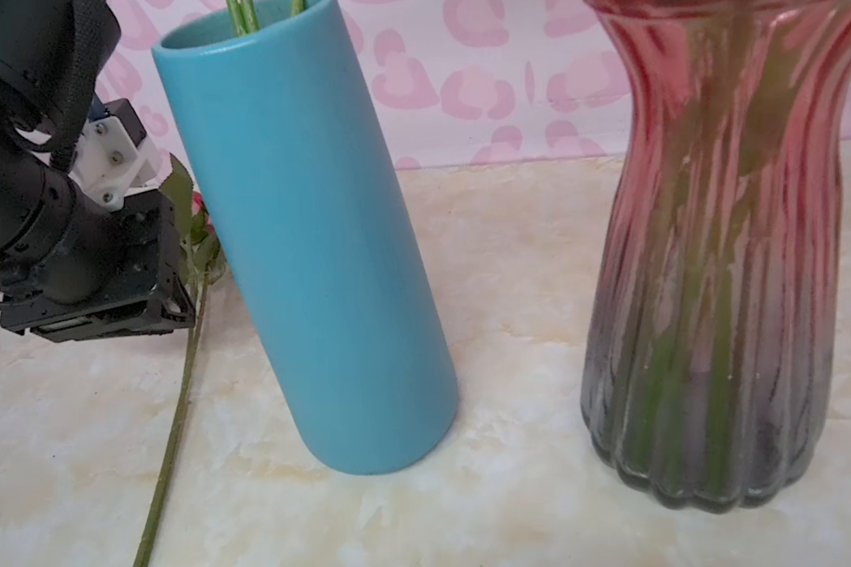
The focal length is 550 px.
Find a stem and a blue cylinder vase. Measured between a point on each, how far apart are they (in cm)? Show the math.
Stem: at (143, 564), depth ≈ 30.0 cm
Blue cylinder vase: at (267, 93), depth ≈ 18.8 cm
Gap across the image ≈ 22.1 cm
Depth gap = 30.0 − 18.8 = 11.2 cm
Distance = √(gap across the image² + depth gap²) = √(22.1² + 11.2²) = 24.8 cm
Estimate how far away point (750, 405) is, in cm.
20.9
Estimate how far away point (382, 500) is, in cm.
29.7
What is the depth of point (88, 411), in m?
0.410
